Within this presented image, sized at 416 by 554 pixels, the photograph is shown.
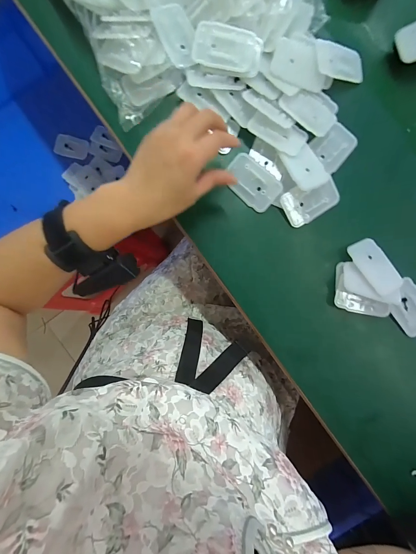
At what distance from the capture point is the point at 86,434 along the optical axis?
0.515 feet

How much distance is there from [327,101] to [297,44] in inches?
2.85

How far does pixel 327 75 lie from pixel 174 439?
0.415 meters

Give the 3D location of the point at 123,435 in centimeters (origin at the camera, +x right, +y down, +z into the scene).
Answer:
(-5.2, 9.9, 16.7)

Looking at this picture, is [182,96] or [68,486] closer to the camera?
[68,486]

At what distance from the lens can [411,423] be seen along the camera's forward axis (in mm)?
348

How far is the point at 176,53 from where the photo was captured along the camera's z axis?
12.13 inches

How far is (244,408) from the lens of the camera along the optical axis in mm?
329

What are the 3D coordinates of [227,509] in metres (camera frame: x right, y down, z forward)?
(0.013, 0.149, 0.173)

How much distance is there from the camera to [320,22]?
32.6 centimetres

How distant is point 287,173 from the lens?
32.1 centimetres

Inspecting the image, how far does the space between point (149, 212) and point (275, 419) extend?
330 millimetres

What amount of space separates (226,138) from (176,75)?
14.2cm

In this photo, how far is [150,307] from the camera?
1.481ft

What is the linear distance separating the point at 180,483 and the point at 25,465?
0.098 meters

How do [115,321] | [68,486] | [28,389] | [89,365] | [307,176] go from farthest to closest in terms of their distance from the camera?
[115,321]
[89,365]
[307,176]
[28,389]
[68,486]

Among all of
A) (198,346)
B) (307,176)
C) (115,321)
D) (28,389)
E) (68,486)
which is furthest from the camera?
(115,321)

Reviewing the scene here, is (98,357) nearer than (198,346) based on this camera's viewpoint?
No

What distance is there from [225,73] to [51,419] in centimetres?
37.3

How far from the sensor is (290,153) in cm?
31.6

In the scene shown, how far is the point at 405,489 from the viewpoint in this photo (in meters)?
0.336

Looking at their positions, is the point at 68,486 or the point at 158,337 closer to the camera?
the point at 68,486

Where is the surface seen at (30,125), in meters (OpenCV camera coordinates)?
(-0.363, -0.311, 0.550)
